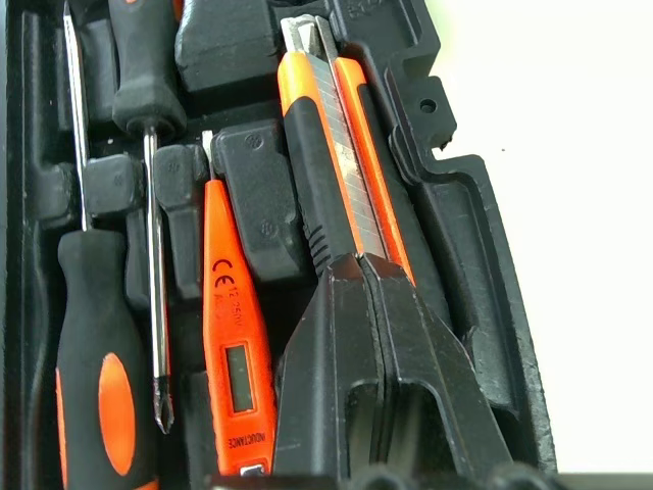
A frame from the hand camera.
Query: So how far is the point at x=300, y=161 from the utility knife at x=329, y=153?
Result: 0.4 in
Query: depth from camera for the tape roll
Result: no tape roll visible
Query: Can you tell if the point at x=209, y=229 is more than 2.9 in away from the camera?
Result: yes
Query: Is it the case that the point at x=508, y=339 lies farther from the camera than the point at x=222, y=104?
Result: no
Query: What's the distance to the tester screwdriver from the camera position?
Result: 4.3 in
